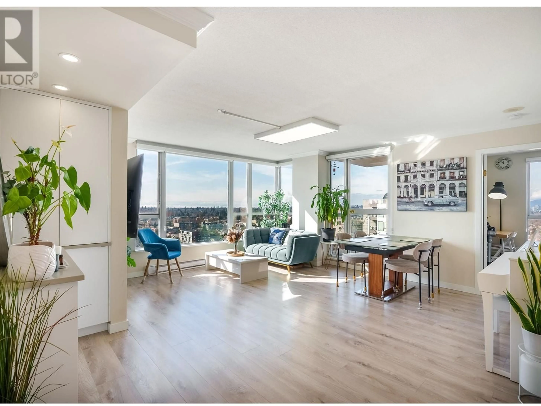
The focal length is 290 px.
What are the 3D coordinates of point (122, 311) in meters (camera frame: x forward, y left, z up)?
(2.93, 1.53, -1.12)

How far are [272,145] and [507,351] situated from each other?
4.50 m

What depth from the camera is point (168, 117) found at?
155 inches

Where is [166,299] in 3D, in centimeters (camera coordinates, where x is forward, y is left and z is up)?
(391, 143, -132)

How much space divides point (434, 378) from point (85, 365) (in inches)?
106

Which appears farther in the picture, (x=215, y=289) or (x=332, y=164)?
(x=332, y=164)

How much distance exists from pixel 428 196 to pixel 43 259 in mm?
5122

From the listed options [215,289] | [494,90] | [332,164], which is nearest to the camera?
[494,90]

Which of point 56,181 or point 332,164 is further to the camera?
point 332,164

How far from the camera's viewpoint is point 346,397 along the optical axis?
1.91 m

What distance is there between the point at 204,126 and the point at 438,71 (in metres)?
3.10

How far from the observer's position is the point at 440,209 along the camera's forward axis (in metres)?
4.70

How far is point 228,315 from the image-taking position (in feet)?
11.0

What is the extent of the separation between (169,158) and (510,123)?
5.67 metres

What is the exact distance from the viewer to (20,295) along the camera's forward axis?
140 centimetres

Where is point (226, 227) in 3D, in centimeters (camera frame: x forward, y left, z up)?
(683, 106, -60)

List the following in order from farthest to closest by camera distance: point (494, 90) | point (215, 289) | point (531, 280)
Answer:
point (215, 289), point (494, 90), point (531, 280)

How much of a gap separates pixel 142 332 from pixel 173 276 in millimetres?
2380

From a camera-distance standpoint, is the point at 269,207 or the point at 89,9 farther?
the point at 269,207

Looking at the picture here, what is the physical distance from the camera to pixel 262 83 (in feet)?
9.09

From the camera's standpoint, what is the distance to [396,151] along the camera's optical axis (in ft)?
17.4

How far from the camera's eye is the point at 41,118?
2477mm

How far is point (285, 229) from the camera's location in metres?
6.61
